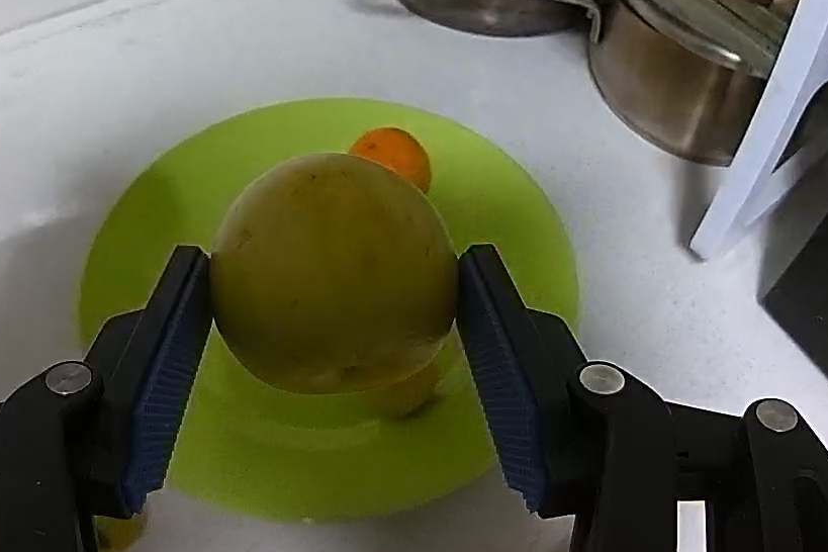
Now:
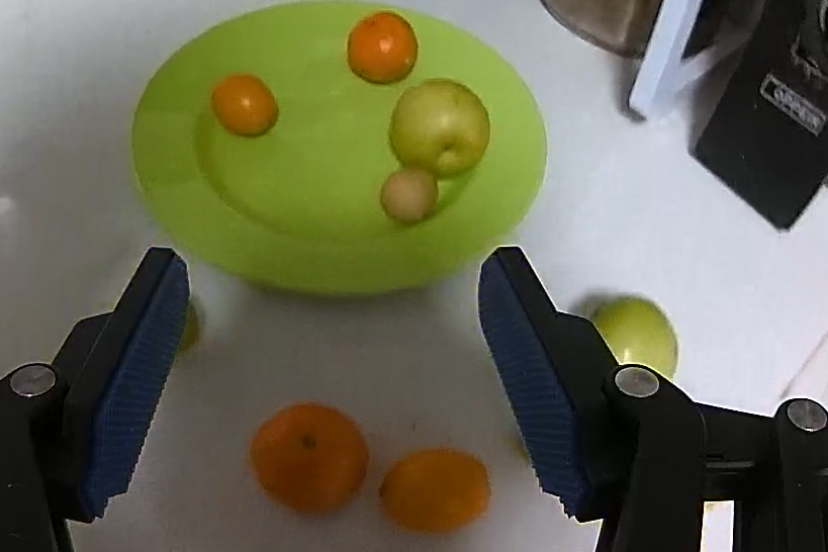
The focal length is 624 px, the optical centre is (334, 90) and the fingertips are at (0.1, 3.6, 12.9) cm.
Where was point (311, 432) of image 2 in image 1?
out of view
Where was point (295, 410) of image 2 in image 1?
out of view
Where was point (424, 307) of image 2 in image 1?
[402, 534]
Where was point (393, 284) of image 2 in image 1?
[374, 503]
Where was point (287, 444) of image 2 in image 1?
out of view
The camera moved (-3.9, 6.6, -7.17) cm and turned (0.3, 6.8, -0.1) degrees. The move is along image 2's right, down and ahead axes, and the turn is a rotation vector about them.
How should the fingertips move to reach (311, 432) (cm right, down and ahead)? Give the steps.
Same point in image 1: out of view, so can't triangulate
Depth by eye ≈ 18.6 cm
Right of the camera ≈ -0.8 cm
Down from the camera ≈ 11.4 cm
From the fingertips = (right, down, depth) − fingertips = (-0.8, 11.4, 18.6) − (0.1, 3.6, 12.9) = (-0.9, 7.8, 5.7) cm
If I closed now, would that point be between the fingertips? no
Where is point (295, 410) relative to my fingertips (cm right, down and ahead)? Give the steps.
Same point in image 1: out of view, so can't triangulate
Depth by eye ≈ 19.7 cm
Right of the camera ≈ -1.4 cm
Down from the camera ≈ 11.2 cm
From the fingertips = (right, down, depth) − fingertips = (-1.4, 11.2, 19.7) − (0.1, 3.6, 12.9) = (-1.5, 7.6, 6.8) cm
If I closed now, would that point be between the fingertips? no
